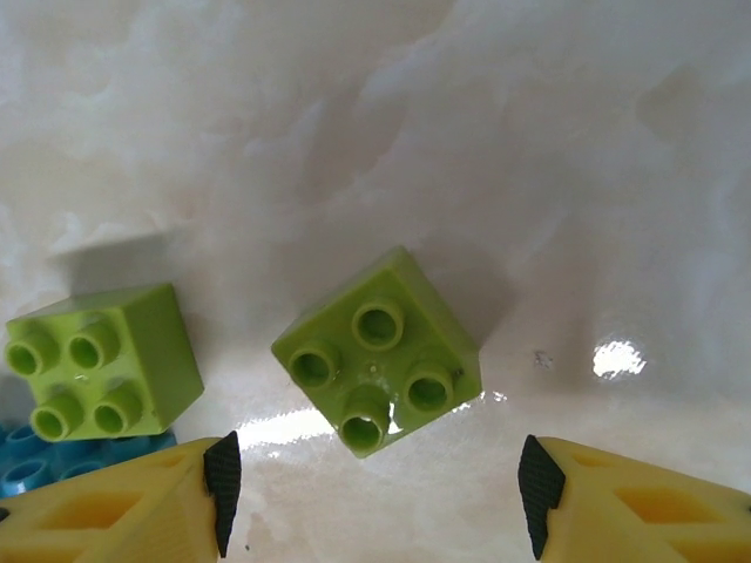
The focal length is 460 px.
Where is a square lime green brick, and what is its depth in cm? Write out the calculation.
Position in the image: (381, 357)
Edges: (335, 294), (428, 421)
Size in the image = √((428 - 335)² + (421 - 294)²) = 157 px
Actual size ≈ 3.1 cm
Distance from the camera = focal length · actual size / size in the image = 460 · 3.1 / 157 = 9.1 cm
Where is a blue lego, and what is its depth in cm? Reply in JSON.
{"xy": [32, 462], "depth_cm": 11.3}
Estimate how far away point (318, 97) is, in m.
0.098
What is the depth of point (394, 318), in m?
0.085
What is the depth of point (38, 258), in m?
0.120
